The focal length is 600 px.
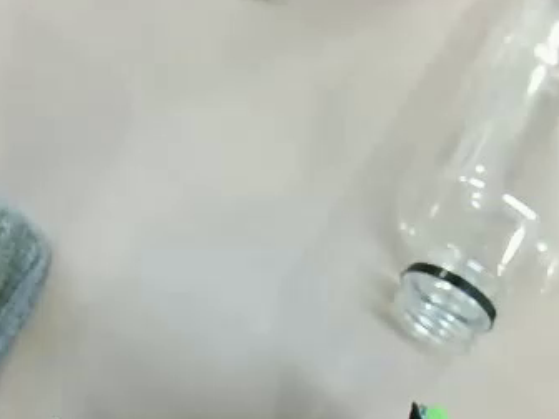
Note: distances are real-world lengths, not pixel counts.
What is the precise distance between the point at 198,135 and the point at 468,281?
0.129m

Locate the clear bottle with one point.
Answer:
(521, 160)

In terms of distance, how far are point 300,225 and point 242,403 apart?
0.265 ft

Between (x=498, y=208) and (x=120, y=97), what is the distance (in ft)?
0.542

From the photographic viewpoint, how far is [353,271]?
0.878 feet

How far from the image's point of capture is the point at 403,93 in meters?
0.293

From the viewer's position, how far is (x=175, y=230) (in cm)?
25.4

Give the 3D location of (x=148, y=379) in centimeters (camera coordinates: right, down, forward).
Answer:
(-5.3, 6.9, 23.8)

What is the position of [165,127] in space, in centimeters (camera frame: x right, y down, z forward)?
(-4.9, -3.7, 26.3)

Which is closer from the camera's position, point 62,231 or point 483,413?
point 62,231

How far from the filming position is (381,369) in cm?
26.1

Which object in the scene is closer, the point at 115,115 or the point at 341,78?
the point at 115,115

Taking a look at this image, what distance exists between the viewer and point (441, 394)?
0.265 m

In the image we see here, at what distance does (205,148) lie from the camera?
0.869 ft

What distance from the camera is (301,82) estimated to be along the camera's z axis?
0.926 ft

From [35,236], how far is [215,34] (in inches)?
4.89

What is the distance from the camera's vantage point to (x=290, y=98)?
27.9 cm
